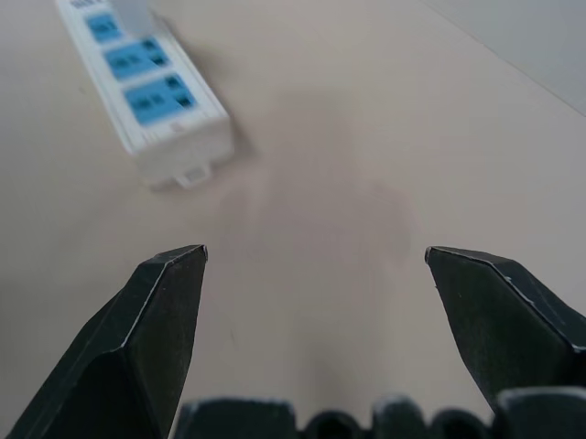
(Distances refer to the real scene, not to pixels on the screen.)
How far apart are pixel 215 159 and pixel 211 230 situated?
0.049 metres

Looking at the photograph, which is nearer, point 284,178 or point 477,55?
point 284,178

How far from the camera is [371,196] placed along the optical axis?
0.218 m

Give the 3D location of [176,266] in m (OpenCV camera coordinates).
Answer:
(-0.025, 0.011, 0.080)

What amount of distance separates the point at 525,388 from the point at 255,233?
0.493 feet

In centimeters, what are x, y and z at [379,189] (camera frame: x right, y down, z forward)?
(5.6, -1.8, 22.1)

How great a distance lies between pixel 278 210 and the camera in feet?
0.688

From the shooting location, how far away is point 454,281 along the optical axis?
90mm

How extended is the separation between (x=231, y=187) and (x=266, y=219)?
0.101ft

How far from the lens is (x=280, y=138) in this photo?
9.35 inches

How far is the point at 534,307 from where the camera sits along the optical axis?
64 mm

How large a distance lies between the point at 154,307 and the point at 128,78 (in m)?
0.188

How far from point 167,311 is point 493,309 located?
66 mm

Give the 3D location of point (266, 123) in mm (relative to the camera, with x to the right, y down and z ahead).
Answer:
(-14, -64, 243)

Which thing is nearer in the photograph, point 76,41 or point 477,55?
point 76,41

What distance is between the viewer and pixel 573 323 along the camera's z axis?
6.1 cm

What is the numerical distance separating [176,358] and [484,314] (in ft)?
0.218

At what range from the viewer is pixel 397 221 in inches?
8.20

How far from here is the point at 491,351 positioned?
7.5 centimetres

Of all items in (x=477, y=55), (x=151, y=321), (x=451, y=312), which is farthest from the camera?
(x=477, y=55)

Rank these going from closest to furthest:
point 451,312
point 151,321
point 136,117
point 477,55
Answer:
1. point 151,321
2. point 451,312
3. point 136,117
4. point 477,55

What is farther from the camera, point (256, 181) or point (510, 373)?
point (256, 181)

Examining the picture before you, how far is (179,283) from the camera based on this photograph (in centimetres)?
8.2
